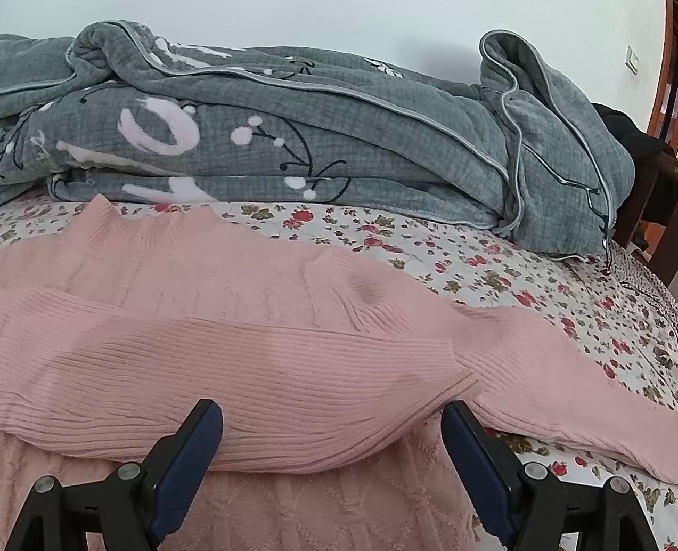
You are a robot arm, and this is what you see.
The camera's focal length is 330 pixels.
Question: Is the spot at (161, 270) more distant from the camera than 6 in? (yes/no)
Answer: Yes.

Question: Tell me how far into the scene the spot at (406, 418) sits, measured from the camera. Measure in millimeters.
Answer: 117 mm.

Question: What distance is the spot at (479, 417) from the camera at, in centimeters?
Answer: 13.9 cm.

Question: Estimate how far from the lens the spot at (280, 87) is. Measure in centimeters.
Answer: 31.8 cm.

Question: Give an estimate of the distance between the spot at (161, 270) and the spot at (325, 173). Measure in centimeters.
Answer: 21.7 cm.

